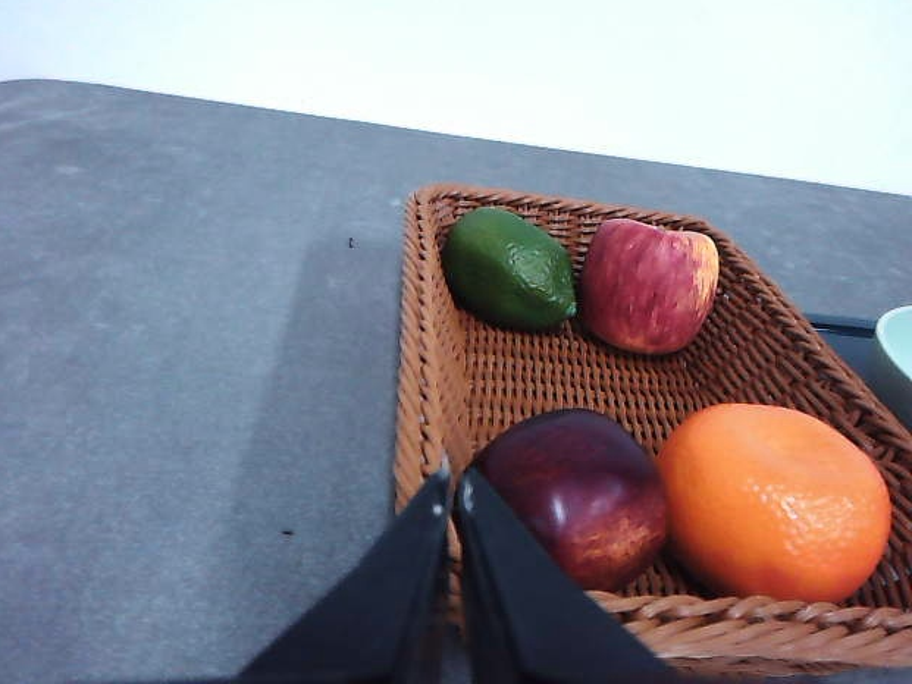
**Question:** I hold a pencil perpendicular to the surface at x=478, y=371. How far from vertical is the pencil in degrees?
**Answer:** about 3 degrees

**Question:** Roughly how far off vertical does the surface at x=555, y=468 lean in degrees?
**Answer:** about 71 degrees

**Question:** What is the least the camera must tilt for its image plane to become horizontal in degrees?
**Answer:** about 57 degrees

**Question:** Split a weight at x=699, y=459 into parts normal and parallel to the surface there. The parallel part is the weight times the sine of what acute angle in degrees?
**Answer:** about 42 degrees

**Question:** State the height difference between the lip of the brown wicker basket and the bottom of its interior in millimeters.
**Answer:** about 55mm

